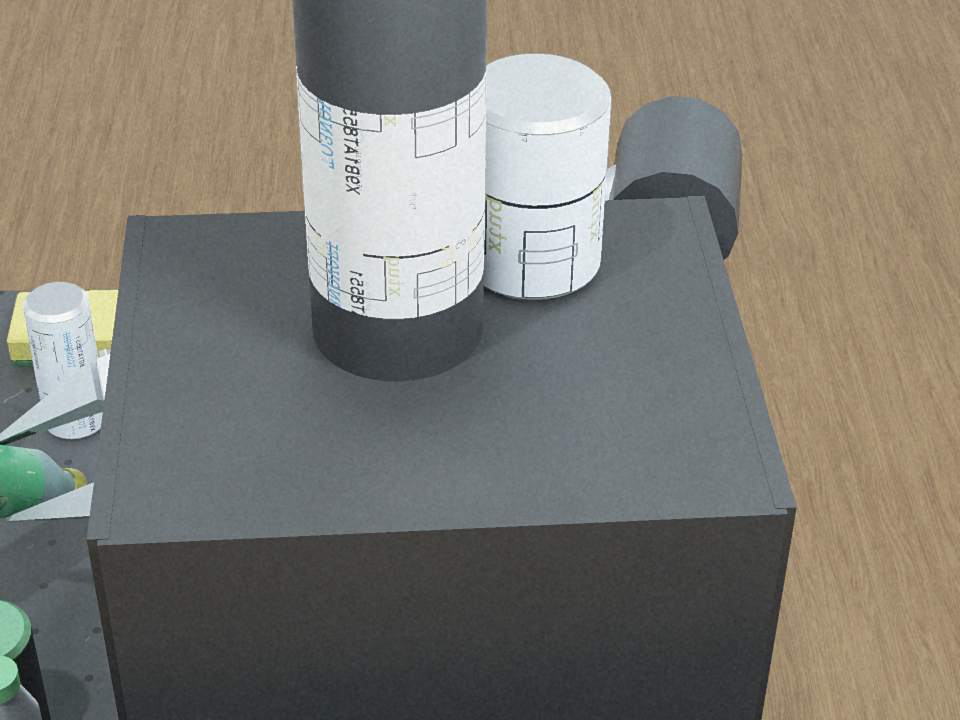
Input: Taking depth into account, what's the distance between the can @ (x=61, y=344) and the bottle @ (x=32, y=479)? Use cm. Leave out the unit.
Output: 18
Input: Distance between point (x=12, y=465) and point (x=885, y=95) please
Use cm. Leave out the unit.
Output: 271
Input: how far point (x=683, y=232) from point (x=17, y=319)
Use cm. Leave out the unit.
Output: 82
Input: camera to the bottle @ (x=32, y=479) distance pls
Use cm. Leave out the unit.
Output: 135
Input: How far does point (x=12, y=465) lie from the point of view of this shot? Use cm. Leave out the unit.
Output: 133
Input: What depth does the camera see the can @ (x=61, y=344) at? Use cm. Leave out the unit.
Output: 149
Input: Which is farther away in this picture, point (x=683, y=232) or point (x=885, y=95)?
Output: point (x=885, y=95)
